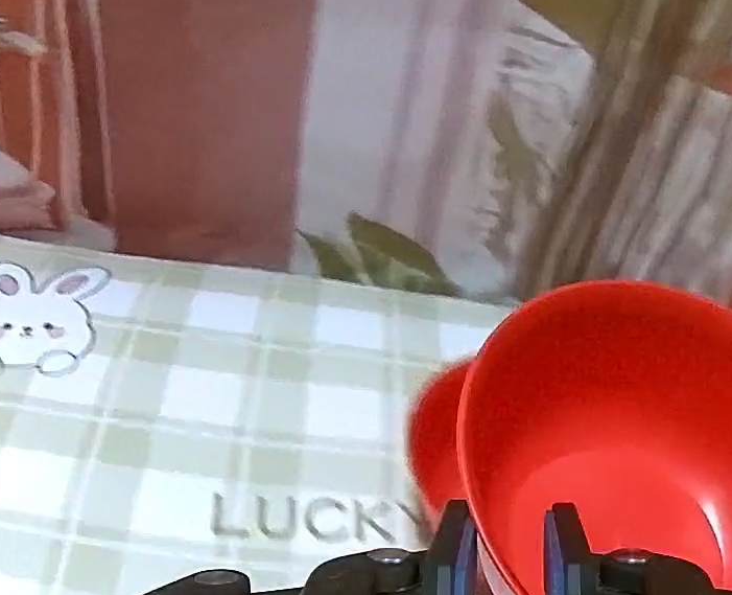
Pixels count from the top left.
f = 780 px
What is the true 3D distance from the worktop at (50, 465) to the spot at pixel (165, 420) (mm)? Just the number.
54
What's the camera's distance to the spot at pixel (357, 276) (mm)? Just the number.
454
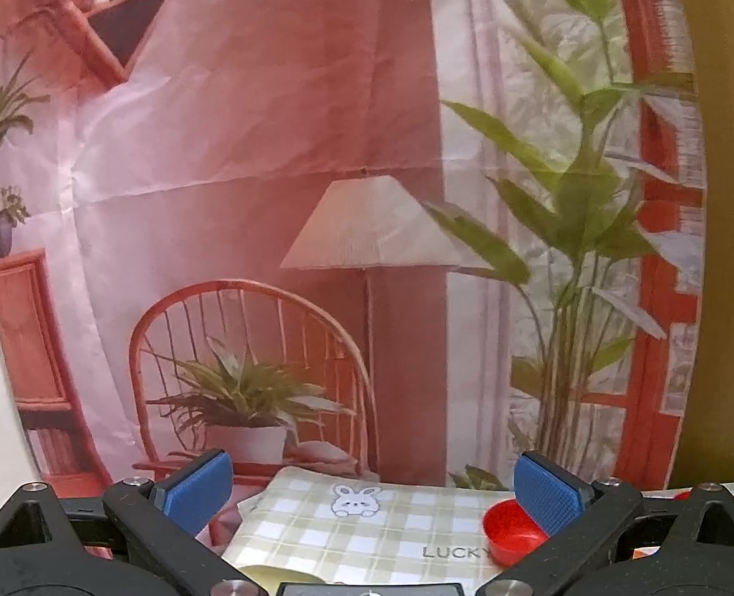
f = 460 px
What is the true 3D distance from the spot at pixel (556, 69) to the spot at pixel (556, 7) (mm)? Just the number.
95
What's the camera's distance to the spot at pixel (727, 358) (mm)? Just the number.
535
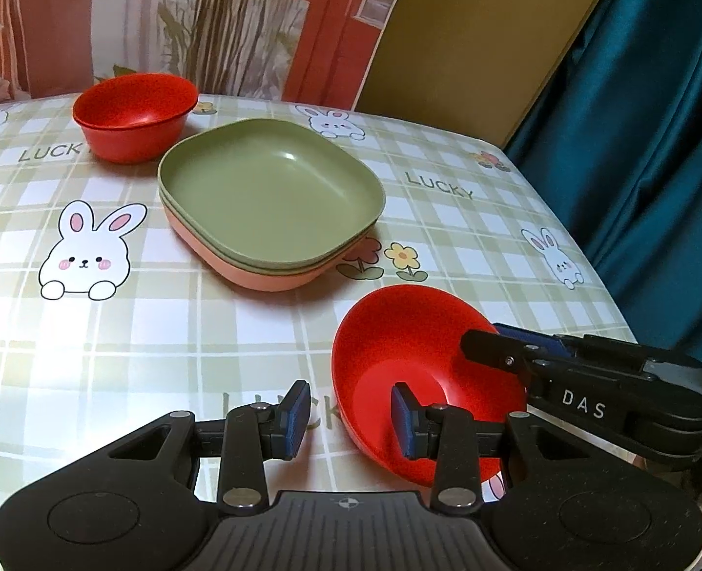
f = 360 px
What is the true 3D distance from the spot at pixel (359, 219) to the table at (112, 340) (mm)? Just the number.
180
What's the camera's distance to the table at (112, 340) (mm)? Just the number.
166
